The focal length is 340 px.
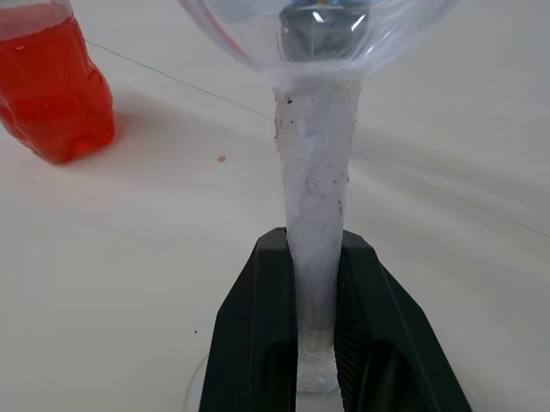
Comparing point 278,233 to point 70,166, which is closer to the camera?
point 278,233

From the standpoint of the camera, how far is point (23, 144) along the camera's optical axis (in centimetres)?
19.3

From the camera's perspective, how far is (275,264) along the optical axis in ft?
0.232

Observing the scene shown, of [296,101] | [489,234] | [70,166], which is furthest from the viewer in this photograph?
[70,166]

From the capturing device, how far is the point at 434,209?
15.9 cm

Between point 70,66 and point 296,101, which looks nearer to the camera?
point 296,101

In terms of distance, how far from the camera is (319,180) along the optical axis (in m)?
0.069

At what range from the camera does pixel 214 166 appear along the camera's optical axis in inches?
7.34

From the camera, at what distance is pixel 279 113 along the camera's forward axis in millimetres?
68

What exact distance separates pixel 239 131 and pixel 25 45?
4.39 inches

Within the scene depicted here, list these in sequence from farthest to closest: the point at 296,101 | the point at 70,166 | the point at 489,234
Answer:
1. the point at 70,166
2. the point at 489,234
3. the point at 296,101

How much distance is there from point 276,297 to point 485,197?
14.6 centimetres

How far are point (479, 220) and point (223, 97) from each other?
174mm

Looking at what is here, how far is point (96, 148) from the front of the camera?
203 millimetres

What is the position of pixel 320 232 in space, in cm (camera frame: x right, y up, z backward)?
(1.0, -0.5, -7.2)

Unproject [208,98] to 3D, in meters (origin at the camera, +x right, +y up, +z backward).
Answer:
(-0.044, 0.077, -0.237)

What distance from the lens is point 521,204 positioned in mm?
160

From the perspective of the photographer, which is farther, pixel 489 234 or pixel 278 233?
pixel 489 234

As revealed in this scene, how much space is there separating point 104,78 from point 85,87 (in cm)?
2.1

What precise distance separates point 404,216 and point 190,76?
0.191m

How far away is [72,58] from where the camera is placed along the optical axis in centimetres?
17.3

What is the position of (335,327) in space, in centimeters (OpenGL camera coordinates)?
(1.5, -2.8, -7.8)

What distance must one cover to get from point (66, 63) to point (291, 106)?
6.33 inches
